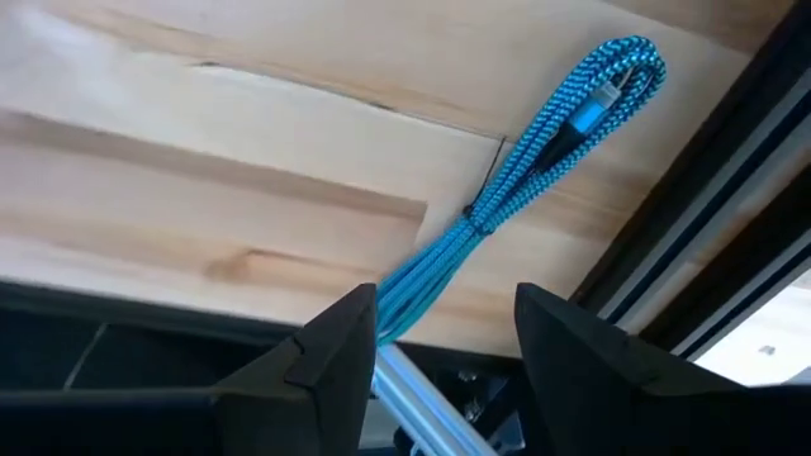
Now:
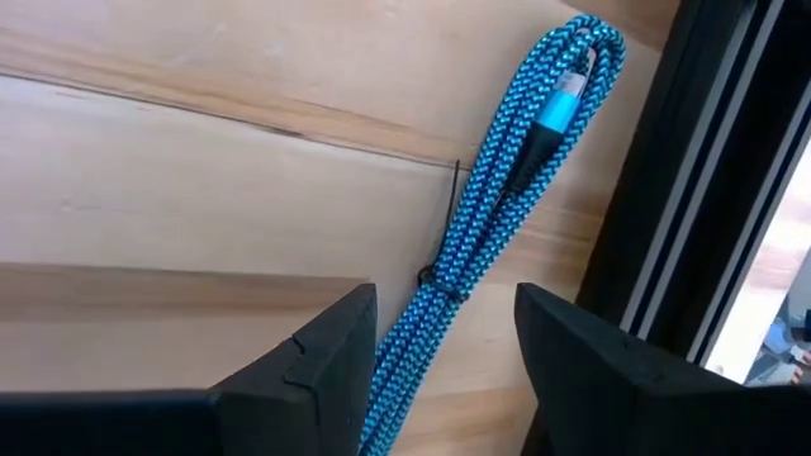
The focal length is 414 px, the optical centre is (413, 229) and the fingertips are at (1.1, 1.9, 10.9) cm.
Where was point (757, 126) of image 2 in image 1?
out of view
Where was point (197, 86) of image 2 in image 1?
[330, 75]
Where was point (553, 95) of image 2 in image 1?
[587, 101]
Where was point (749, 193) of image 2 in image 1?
out of view
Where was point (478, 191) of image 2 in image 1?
[512, 164]
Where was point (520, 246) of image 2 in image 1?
[555, 204]
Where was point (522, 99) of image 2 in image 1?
[563, 100]
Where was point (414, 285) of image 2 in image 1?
[458, 214]
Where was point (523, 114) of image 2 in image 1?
[560, 111]
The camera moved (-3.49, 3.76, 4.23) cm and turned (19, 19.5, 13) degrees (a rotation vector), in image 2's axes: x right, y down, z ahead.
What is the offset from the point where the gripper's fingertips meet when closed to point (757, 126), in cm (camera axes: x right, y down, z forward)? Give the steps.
Same point in image 1: out of view, so can't triangulate
Estimated depth ≈ 15.3 cm
Right of the camera ≈ 12.9 cm
Down from the camera ≈ -3.9 cm
Offset = (right, down, depth) - fingertips = (12.9, -3.9, 15.3) - (1.1, 1.9, 10.9) = (11.8, -5.8, 4.4) cm
Is that point where the fingertips would close? no
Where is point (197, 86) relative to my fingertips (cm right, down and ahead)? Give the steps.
Same point in image 1: (330, 75)
Lens distortion: small
With the camera's turn undone = (330, 75) rotated by (-19, -19.5, -13) degrees = (155, 249)
Shift in y = 249 - 86 = 163 px
Pixels from centre = 249 - 229 = 20 px
Depth = (focal length × move down - pixels from centre × move ahead) / shift = (414 × 3.76 - 20 × 4.23) / 163 = (1556.64 - 84.6) / 163 = 1472.04 / 163 = 9.0 cm
Right of the camera = (x - centre x) × depth / focal length = (197 - 413) × 9.0 / 414 = -4.7 cm
Down from the camera = (y - centre y) × depth / focal length = (86 - 229) × 9.0 / 414 = -3.1 cm
Offset = (right, down, depth) - fingertips = (-4.7, -3.1, 9.0) - (1.1, 1.9, 10.9) = (-5.8, -5.0, -1.9) cm
Is that point where the fingertips would close? no
